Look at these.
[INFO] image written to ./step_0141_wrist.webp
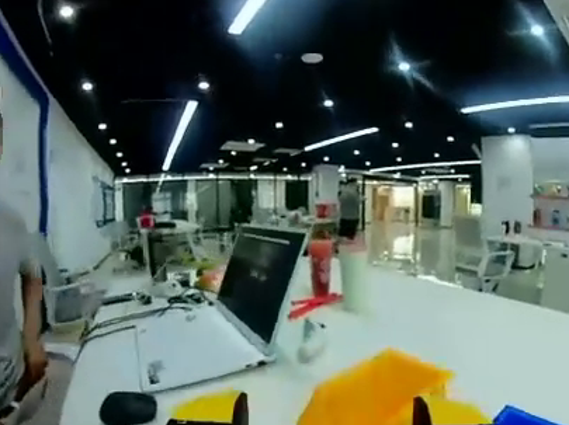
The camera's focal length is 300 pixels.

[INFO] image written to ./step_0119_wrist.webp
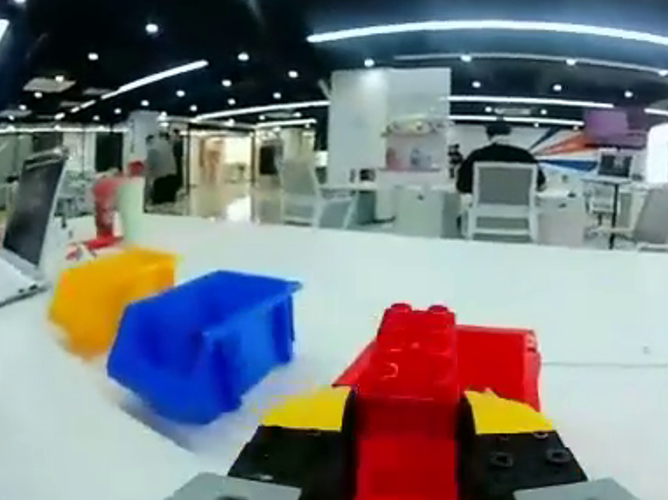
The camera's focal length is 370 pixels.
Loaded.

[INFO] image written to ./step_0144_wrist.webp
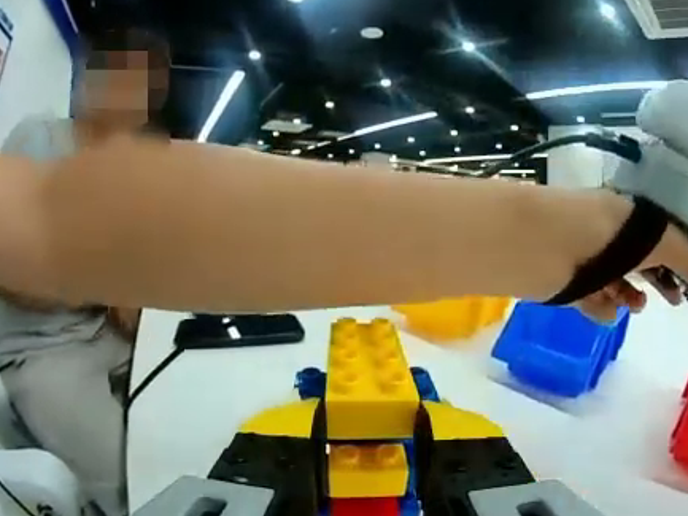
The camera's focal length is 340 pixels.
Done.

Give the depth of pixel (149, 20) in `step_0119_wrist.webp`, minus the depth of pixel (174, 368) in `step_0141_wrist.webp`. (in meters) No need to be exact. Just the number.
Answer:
2.7
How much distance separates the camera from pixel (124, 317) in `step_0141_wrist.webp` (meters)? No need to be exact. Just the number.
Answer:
0.7
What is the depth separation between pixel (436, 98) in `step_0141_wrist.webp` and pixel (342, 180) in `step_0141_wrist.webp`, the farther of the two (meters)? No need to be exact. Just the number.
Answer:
1.6
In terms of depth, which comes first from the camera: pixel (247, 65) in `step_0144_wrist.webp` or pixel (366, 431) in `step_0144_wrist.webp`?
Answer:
pixel (366, 431) in `step_0144_wrist.webp`
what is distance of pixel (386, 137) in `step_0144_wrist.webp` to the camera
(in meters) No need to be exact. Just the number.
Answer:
5.0
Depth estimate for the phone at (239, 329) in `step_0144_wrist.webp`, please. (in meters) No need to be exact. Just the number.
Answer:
0.4
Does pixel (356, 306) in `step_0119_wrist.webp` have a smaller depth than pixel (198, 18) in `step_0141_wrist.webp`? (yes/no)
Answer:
yes
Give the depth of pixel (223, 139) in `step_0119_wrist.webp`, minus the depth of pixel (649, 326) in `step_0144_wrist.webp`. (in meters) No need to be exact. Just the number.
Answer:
4.3
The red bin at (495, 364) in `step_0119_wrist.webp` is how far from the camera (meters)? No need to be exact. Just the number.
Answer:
0.2
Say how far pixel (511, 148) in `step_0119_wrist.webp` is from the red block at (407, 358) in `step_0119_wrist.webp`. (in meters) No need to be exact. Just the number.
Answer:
2.6
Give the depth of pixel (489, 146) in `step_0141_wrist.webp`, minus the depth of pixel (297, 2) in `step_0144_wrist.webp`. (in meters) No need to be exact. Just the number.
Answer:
2.0
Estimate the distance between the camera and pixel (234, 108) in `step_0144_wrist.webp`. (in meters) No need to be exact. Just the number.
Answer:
4.8
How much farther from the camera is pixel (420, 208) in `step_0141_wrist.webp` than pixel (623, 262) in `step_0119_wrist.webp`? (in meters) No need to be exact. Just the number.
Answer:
3.9
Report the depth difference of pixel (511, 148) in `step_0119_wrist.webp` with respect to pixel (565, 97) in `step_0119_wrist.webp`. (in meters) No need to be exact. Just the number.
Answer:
-1.9
